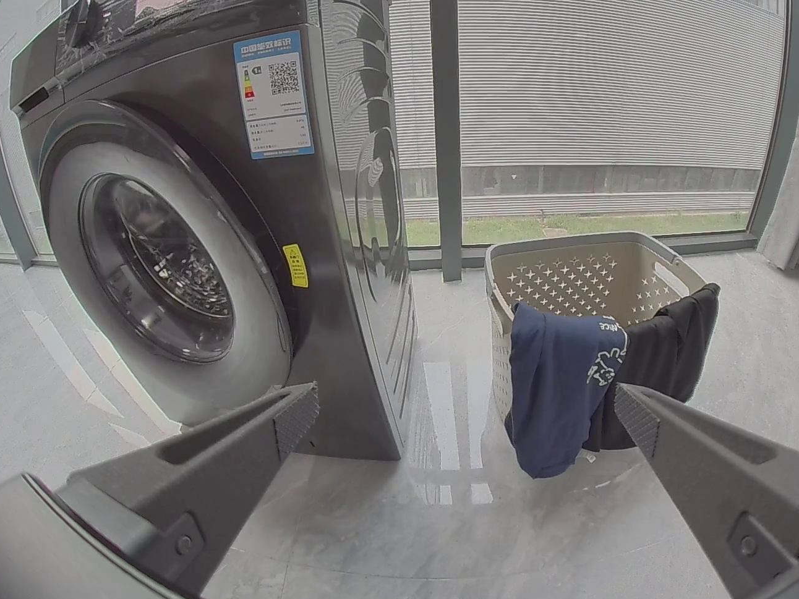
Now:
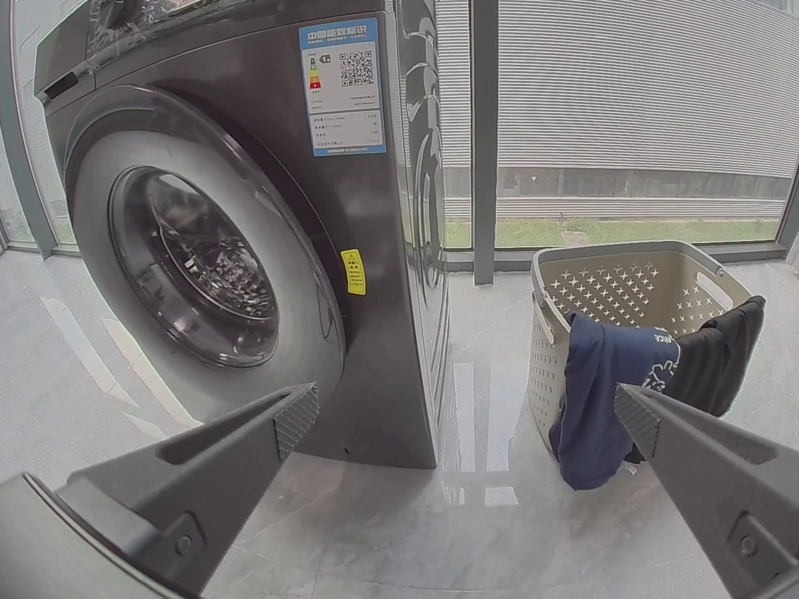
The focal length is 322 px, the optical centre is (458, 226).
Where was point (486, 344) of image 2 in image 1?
[453, 339]
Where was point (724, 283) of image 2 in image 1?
[680, 272]
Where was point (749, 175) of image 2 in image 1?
[726, 168]
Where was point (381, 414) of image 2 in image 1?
[339, 406]
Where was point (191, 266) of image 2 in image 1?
[160, 269]
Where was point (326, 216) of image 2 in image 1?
[269, 216]
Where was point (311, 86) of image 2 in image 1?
[247, 96]
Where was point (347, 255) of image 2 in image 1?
[288, 250]
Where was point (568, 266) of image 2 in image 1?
[523, 259]
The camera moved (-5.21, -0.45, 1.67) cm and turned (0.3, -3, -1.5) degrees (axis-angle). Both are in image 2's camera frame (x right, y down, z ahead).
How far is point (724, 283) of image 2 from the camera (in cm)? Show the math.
In image 1: (680, 272)
Lens distortion: too large to triangulate
Estimated depth ≈ 50.3 cm
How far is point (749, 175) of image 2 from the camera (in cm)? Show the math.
In image 1: (726, 168)
Lens distortion: too large to triangulate
Estimated depth ≈ 105.8 cm
